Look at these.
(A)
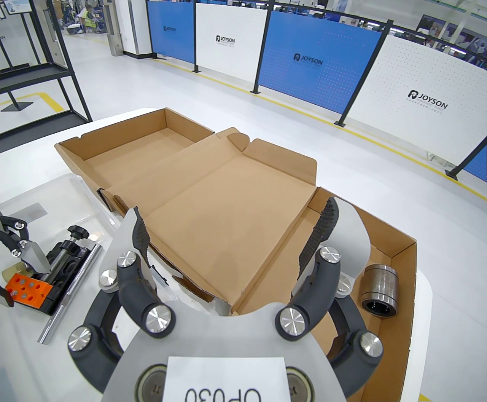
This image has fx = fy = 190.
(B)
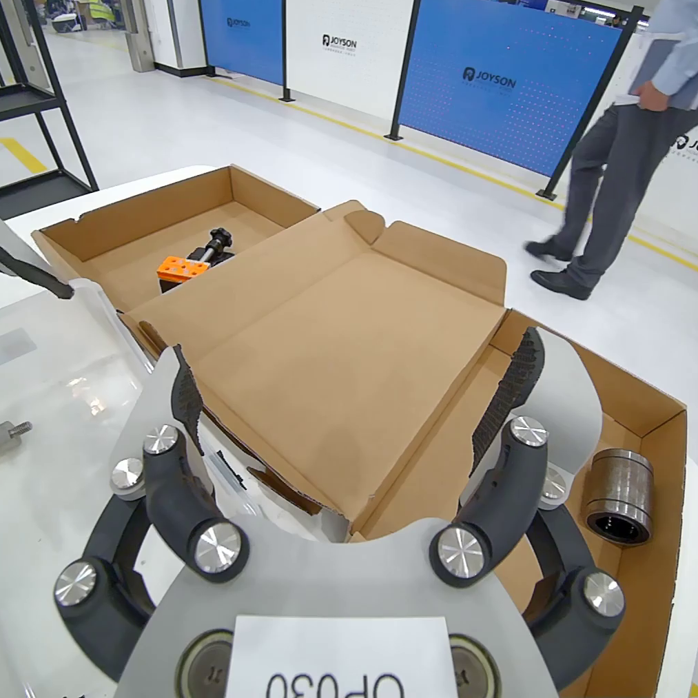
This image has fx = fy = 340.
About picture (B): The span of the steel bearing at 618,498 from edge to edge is 57 millimeters.
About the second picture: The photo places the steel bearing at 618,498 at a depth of 271 millimeters.
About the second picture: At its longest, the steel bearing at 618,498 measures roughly 84 millimeters.
